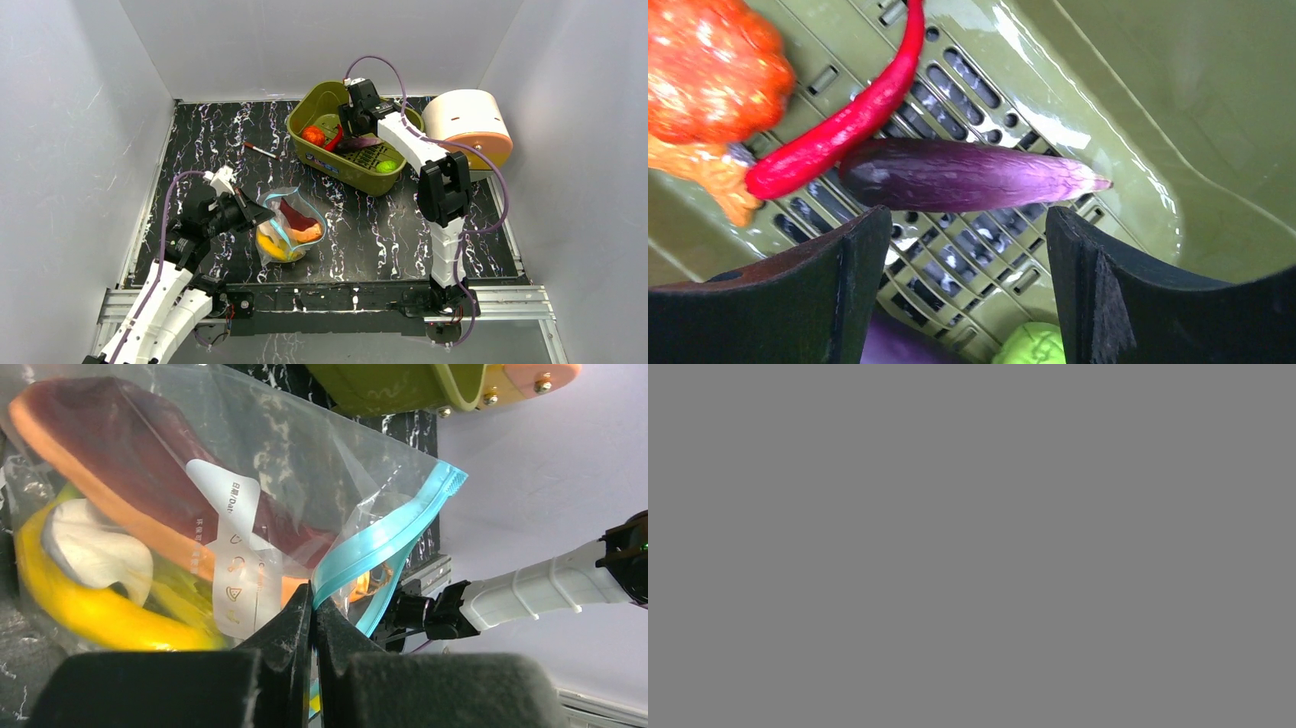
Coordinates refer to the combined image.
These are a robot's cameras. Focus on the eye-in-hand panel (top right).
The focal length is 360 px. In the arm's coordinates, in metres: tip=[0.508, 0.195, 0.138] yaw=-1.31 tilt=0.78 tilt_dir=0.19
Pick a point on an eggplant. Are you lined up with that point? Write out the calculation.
Eggplant: at (967, 175)
Where the gripper would land if it went straight down: (963, 192)
Offset right in the picture: about 0.001 m
Offset up in the picture: about 0.009 m
Picture right, in the arm's axes = (cos(yaw), sin(yaw)) = (cos(-1.31), sin(-1.31)) = (0.258, -0.966)
Picture up, in the arm's axes = (-sin(yaw), cos(yaw)) = (0.966, 0.258)
Move = offset right * picture right + offset up * picture up = 0.001 * (0.258, -0.966) + 0.009 * (0.966, 0.258) = (0.009, 0.001) m
Goal = tip + move = (0.508, 0.195) + (0.009, 0.001) = (0.517, 0.196) m
Length of the move = sqrt(0.009^2 + 0.001^2) = 0.009 m
Lined up (within 0.02 m)? 0.009 < 0.02, so yes
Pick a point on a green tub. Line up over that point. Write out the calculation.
Green tub: at (1212, 93)
Where the gripper would land if it went straight down: (963, 192)
Offset right in the picture: about 0.109 m
Offset up in the picture: about 0.051 m
Picture right, in the arm's axes = (cos(yaw), sin(yaw)) = (cos(-1.31), sin(-1.31)) = (0.258, -0.966)
Picture up, in the arm's axes = (-sin(yaw), cos(yaw)) = (0.966, 0.258)
Move = offset right * picture right + offset up * picture up = 0.109 * (0.258, -0.966) + 0.051 * (0.966, 0.258) = (0.077, -0.092) m
Goal = tip + move = (0.508, 0.195) + (0.077, -0.092) = (0.585, 0.103) m
Length of the move = sqrt(0.077^2 + (-0.092)^2) = 0.120 m
Lined up already (within 0.02 m)? 0.120 >= 0.02, so no
